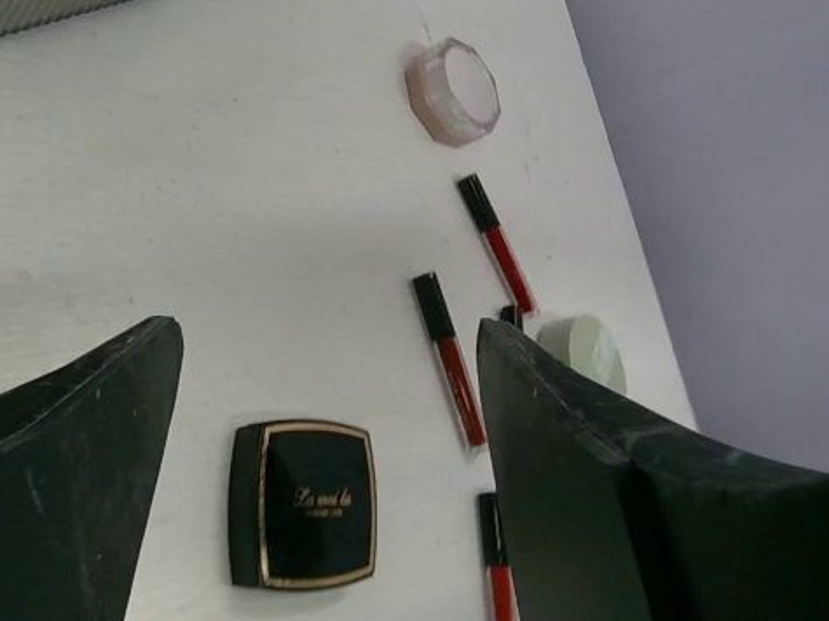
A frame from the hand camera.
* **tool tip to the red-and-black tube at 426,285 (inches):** 10
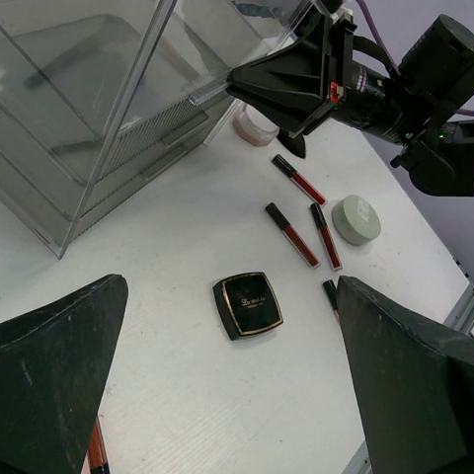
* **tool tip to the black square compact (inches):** 10
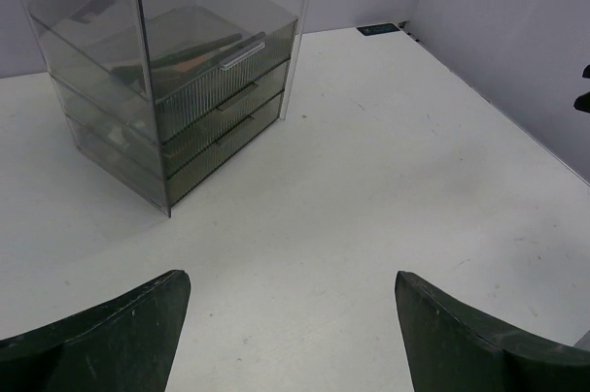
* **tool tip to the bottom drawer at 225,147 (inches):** 15
